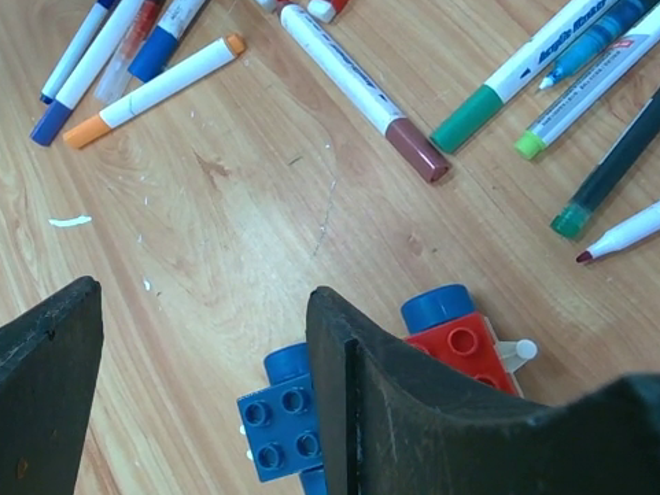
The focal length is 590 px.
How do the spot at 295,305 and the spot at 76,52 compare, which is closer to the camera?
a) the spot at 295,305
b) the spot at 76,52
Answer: a
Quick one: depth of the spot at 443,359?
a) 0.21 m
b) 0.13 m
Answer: a
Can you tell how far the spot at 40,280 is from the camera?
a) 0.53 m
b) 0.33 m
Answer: b
